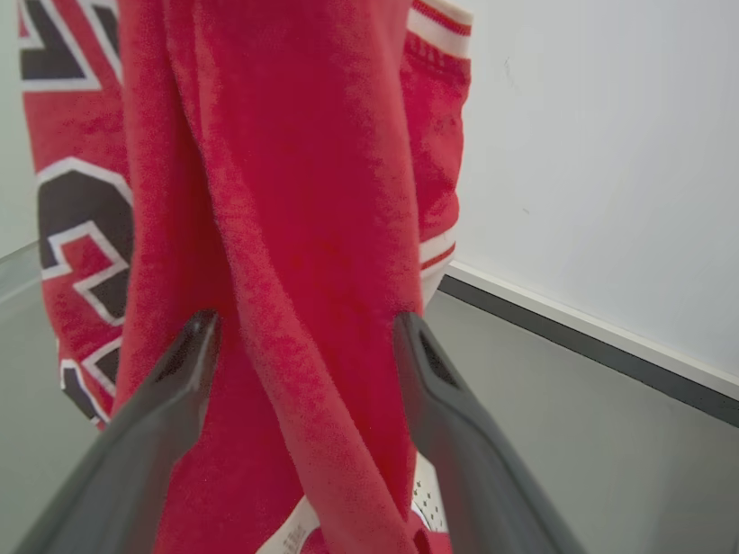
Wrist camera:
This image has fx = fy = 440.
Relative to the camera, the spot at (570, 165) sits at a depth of 59.3 centimetres.
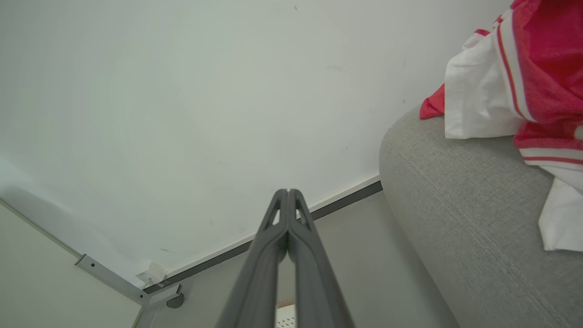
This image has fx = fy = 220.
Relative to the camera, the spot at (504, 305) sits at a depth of 17.2 centimetres.
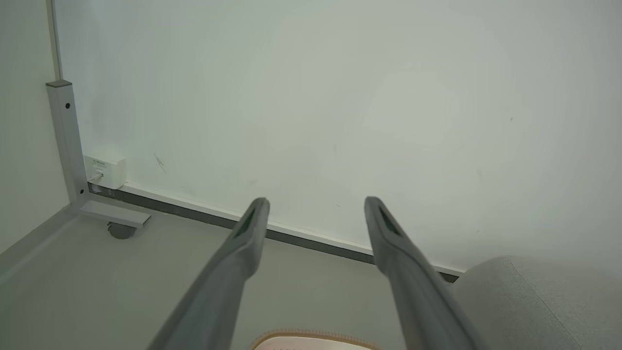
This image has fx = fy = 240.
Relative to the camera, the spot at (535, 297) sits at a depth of 45.0 centimetres.
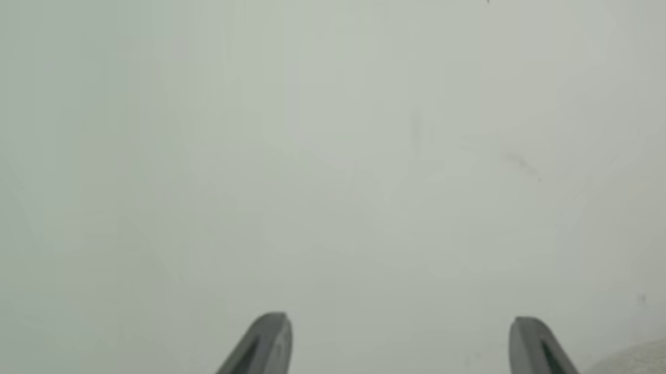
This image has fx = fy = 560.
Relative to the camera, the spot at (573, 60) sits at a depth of 54.8 centimetres.
